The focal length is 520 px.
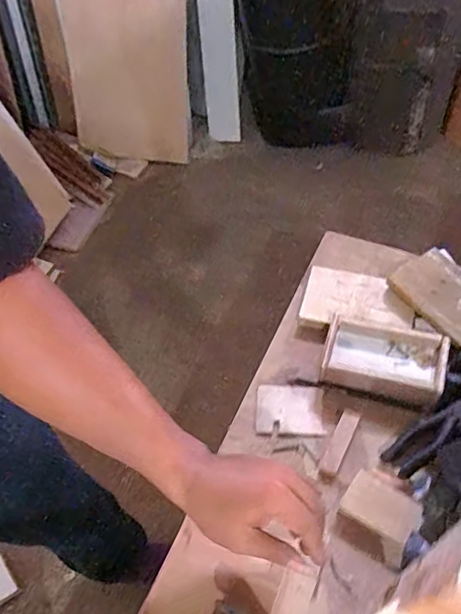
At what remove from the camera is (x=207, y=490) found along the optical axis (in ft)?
1.375

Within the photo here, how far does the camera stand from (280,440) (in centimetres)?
58.0

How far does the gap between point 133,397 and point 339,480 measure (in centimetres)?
25.4

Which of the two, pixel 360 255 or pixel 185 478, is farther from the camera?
pixel 360 255

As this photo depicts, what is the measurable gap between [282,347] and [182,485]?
0.273 metres

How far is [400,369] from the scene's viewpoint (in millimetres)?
604

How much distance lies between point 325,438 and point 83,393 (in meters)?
0.280

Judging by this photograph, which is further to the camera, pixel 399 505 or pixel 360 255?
pixel 360 255

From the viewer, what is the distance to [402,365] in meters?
0.608

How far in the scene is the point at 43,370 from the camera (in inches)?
17.02

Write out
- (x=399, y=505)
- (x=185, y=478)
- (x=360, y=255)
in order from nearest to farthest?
(x=185, y=478)
(x=399, y=505)
(x=360, y=255)

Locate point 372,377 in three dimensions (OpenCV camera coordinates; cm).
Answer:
(17.0, 9.0, 59.2)

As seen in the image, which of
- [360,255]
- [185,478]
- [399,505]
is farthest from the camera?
[360,255]

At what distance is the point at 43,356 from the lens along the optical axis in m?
0.431

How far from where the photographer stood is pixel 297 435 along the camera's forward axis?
58.1 cm

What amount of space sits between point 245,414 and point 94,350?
8.85 inches

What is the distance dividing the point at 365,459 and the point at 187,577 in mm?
230

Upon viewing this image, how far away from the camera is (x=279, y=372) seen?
0.633 meters

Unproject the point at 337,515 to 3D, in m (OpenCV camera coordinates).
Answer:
(0.115, 0.228, 0.513)

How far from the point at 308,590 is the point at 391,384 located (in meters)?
0.249

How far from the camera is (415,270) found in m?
0.667

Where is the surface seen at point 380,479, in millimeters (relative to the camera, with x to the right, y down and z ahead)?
(165, 194, 530)
